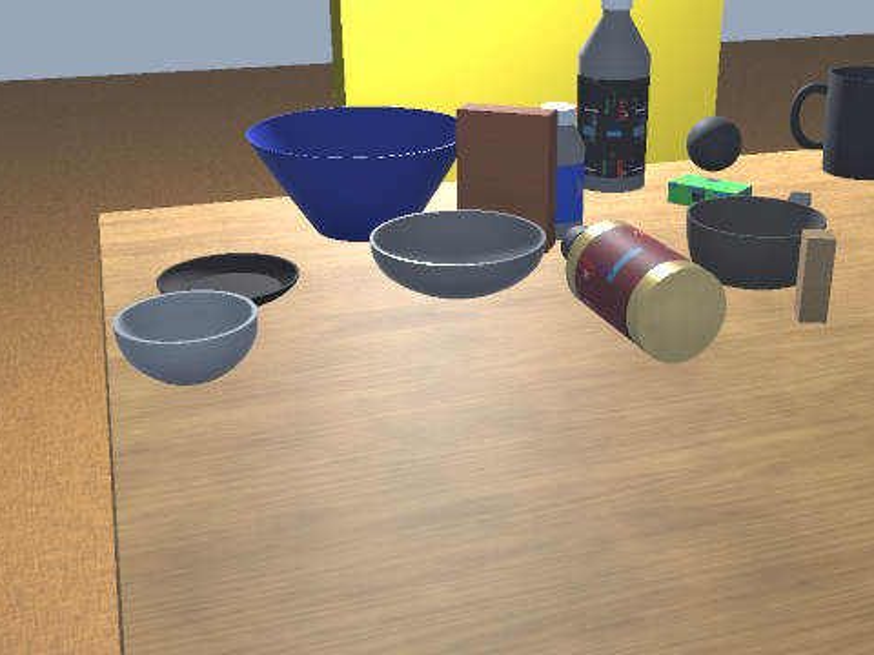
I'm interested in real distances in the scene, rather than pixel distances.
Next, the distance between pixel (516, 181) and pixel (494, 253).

around 6.7 cm

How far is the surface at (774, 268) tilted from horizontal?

around 77°

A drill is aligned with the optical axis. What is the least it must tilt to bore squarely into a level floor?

around 67°

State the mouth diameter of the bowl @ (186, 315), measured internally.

around 8.2 cm

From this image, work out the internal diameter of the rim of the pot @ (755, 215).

around 10.5 cm

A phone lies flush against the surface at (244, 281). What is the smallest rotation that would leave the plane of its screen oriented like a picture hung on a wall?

around 89°

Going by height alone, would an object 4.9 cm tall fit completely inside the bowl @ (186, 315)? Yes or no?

no

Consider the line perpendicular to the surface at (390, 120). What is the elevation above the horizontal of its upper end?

around 29°

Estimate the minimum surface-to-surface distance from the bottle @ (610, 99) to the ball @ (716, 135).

around 5.8 cm

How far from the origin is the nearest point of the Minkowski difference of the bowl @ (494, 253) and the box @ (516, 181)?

around 2.9 cm

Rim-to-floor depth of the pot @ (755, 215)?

around 4.1 cm

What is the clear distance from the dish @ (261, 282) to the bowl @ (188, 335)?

around 3.7 cm

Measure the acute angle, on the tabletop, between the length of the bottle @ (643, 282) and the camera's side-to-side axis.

around 71°

